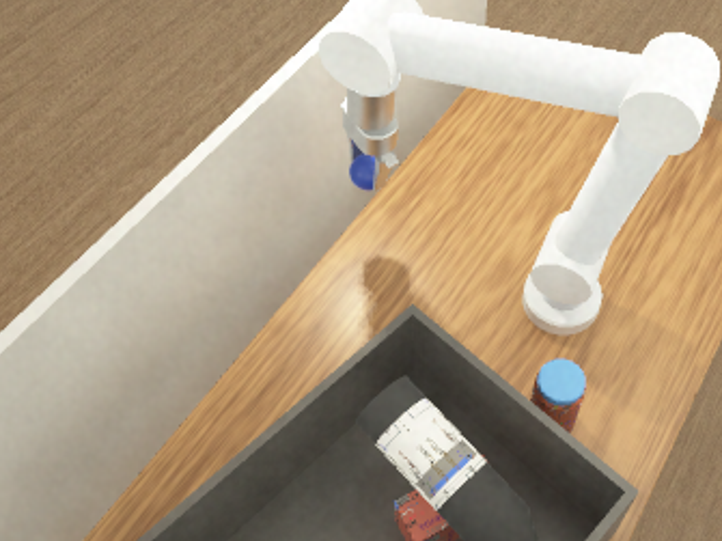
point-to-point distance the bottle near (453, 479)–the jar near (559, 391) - 20 cm
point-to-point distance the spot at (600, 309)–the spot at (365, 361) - 43 cm
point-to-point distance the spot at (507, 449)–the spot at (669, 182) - 61 cm
